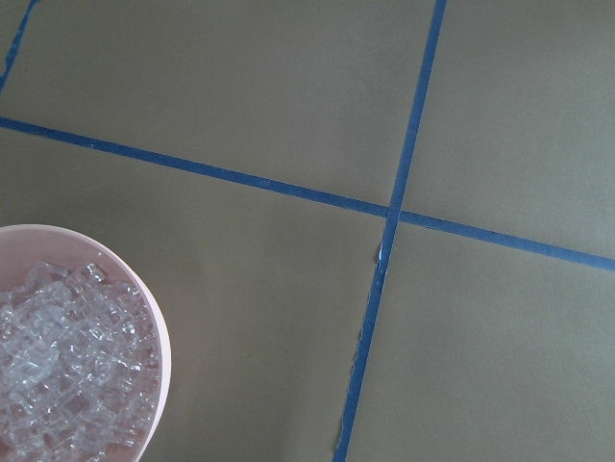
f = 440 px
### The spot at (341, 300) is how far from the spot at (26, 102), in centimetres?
35.9 cm

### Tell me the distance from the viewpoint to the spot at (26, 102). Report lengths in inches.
17.0 in

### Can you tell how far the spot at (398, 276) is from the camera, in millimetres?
390 mm

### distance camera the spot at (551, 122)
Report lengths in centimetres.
41.4 cm

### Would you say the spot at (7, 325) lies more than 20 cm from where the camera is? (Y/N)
Y

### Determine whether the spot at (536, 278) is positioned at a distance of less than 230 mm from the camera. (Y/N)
N

